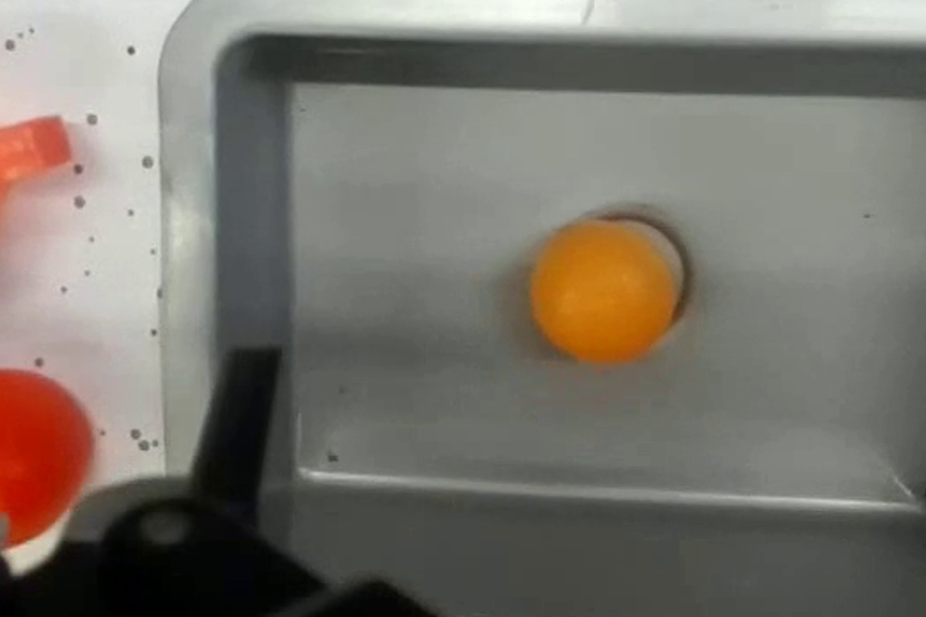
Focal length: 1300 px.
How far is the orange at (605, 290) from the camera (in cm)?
36.2
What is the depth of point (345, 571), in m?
0.40
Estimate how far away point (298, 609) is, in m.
0.10
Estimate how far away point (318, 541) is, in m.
0.41
